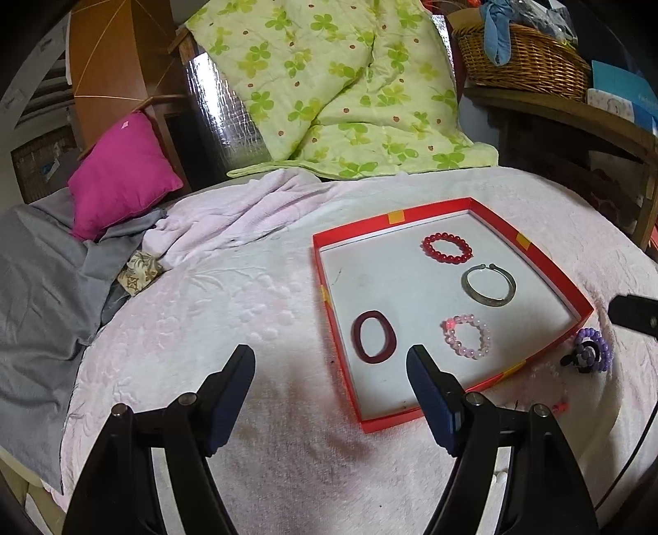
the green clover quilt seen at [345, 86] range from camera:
67.3 centimeters
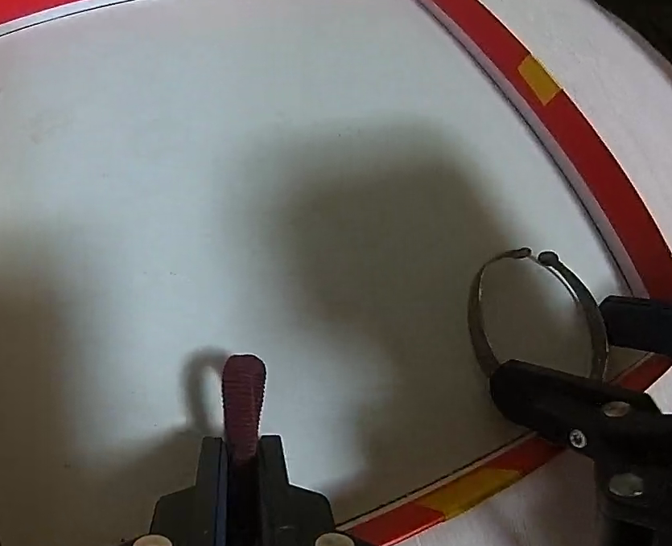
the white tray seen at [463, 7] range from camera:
23.7 centimeters
